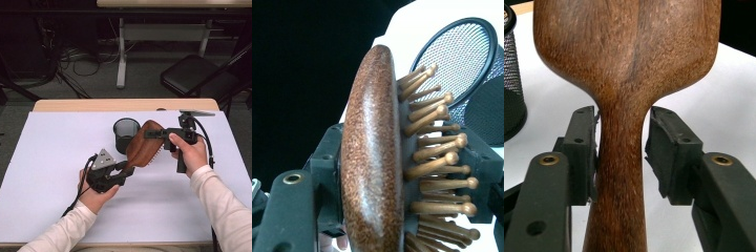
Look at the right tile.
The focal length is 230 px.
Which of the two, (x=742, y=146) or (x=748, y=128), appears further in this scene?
(x=748, y=128)

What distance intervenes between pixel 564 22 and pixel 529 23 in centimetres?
32.5

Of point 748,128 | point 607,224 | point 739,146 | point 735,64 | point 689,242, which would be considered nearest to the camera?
point 607,224

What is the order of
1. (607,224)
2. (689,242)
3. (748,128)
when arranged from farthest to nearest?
(748,128)
(689,242)
(607,224)

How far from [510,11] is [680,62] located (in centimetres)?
14.4

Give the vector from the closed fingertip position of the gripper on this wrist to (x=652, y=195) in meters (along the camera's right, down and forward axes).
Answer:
(0.020, 0.057, 0.083)

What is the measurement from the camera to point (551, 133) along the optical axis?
217mm

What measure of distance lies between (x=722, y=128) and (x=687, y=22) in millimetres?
202

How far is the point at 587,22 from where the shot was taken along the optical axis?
8.9cm

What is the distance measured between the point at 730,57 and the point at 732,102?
0.429ft

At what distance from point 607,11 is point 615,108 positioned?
0.039 metres

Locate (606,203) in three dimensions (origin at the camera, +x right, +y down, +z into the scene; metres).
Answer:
(-0.010, 0.031, 0.090)

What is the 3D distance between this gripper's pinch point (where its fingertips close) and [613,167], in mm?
29

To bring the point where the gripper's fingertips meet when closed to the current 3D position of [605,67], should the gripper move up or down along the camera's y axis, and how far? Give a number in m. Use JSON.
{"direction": "up", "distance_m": 0.025}

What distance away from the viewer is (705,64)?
0.100 metres

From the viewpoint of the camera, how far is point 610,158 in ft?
0.276

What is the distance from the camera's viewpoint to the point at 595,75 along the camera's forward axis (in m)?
0.090

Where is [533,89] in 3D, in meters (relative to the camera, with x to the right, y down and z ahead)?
(-0.111, -0.042, 0.253)

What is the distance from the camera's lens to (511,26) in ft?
0.491

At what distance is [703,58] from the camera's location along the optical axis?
0.099 meters

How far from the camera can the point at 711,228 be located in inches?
2.67

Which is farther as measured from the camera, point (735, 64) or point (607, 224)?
point (735, 64)

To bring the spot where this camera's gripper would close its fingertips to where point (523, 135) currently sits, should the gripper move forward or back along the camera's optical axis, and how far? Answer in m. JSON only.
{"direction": "forward", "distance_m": 0.096}

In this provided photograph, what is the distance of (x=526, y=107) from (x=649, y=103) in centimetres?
18.4

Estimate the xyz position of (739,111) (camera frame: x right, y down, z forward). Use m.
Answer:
(0.137, -0.018, 0.303)

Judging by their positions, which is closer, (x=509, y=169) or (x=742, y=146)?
(x=509, y=169)

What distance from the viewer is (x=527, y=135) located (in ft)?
0.684
